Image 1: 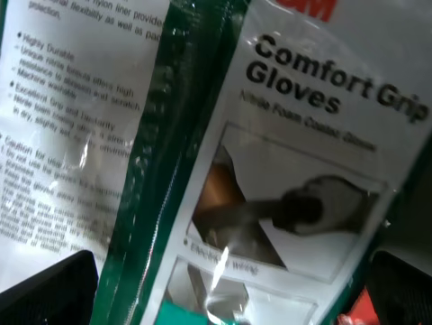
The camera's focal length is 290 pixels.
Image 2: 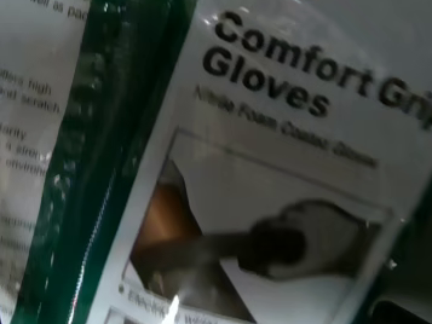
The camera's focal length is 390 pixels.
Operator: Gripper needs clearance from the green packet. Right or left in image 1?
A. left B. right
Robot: A
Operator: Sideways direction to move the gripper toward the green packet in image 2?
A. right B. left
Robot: A
